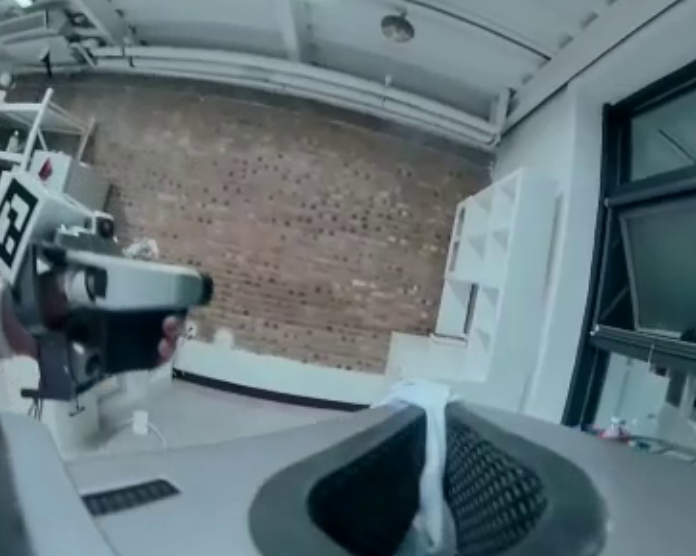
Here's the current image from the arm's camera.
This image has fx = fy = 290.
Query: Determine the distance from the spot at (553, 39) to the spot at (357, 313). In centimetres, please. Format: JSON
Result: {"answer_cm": 251.1}
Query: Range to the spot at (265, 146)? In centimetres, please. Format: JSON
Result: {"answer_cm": 238.1}
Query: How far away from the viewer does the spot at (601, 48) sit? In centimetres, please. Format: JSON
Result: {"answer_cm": 91.7}
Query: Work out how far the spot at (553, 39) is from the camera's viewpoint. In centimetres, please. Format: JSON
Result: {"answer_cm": 117.5}
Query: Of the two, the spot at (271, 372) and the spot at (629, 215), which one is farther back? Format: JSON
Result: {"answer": "spot at (271, 372)"}
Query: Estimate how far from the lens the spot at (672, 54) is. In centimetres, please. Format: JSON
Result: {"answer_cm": 59.4}
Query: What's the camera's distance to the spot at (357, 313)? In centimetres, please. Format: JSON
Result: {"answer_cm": 244.3}
